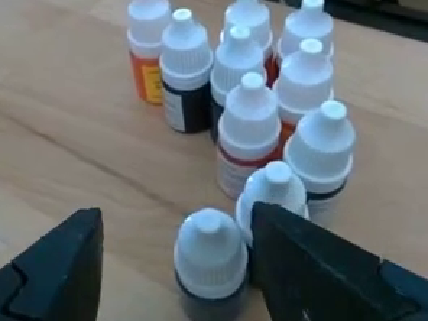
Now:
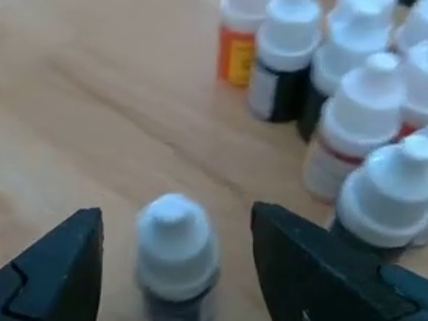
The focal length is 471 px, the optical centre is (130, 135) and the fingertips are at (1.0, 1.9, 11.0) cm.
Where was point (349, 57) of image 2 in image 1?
[232, 75]
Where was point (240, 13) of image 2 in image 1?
[143, 43]
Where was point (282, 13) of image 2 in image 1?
[173, 43]
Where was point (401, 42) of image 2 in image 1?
[279, 52]
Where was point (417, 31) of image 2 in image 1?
[289, 43]
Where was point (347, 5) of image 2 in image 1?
[229, 26]
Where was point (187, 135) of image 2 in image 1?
[115, 155]
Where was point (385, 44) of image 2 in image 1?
[263, 58]
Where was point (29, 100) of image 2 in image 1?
out of view
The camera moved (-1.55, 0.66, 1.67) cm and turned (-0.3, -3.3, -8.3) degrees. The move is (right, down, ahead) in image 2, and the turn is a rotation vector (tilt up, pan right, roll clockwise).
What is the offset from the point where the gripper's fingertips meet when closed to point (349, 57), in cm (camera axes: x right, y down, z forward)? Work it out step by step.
In image 1: (232, 75)
Lens distortion: small
Corrected for the turn = (232, 75) rotated by (0.3, 3.3, 8.3) degrees = (269, 89)
Parallax in x = 269 − 349 = -80 px
Pixels from centre = 269 − 130 = 139 px
Depth = (focal length × move right − pixels from centre × move ahead) / parallax = (471 × (-1.55) − 139 × 1.67) / (-80) = (-730.05 − 232.13) / (-80) = -962.18 / (-80) = 12.0 cm
Right of the camera = (x − centre x) × depth / focal length = (349 − 130) × 12.0 / 471 = 5.6 cm
Down from the camera = (y − centre y) × depth / focal length = (57 − 135) × 12.0 / 471 = -2.0 cm
From the fingertips = (right, down, depth) − fingertips = (5.6, -2.0, 12.0) − (1.0, 1.9, 11.0) = (4.6, -3.9, 1.0) cm
Is that point where the fingertips would close? no
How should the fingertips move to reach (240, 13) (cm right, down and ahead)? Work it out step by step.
In image 1: (143, 43)
Lens distortion: small
Corrected for the turn = (143, 43) rotated by (0.3, 3.3, 8.3) degrees = (184, 45)
Parallax in x = 184 − 240 = -56 px
Pixels from centre = 184 − 130 = 54 px
Depth = (focal length × move right − pixels from centre × move ahead) / parallax = (471 × (-1.55) − 54 × 1.67) / (-56) = (-730.05 − 90.18) / (-56) = -820.23 / (-56) = 14.6 cm
Right of the camera = (x − centre x) × depth / focal length = (240 − 130) × 14.6 / 471 = 3.4 cm
Down from the camera = (y − centre y) × depth / focal length = (13 − 135) × 14.6 / 471 = -3.8 cm
From the fingertips = (right, down, depth) − fingertips = (3.4, -3.8, 14.6) − (1.0, 1.9, 11.0) = (2.4, -5.7, 3.6) cm
Is that point where the fingertips would close? no
